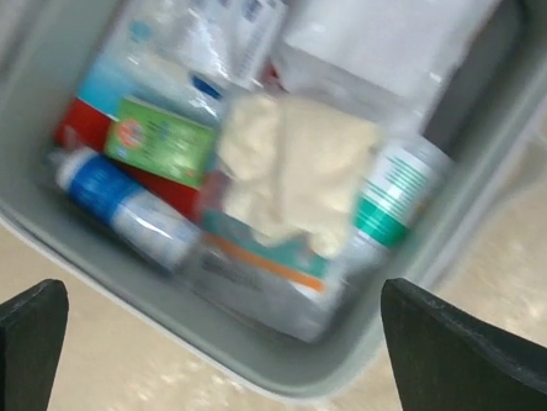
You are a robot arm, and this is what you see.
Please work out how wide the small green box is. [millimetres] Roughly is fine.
34

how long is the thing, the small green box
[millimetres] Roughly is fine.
58

